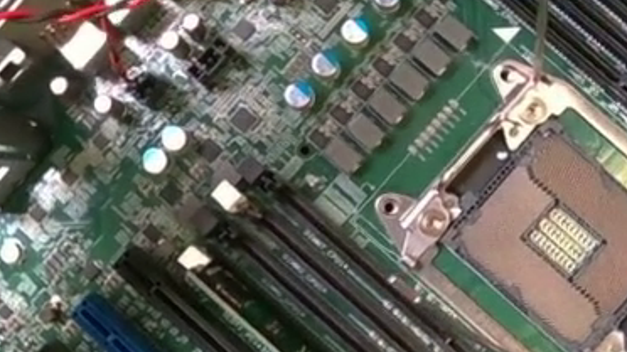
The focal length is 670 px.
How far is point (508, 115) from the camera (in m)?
0.207
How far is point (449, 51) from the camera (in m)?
0.211
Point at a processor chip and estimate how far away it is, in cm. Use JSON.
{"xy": [555, 233], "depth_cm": 20.9}
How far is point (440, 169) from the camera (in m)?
0.211
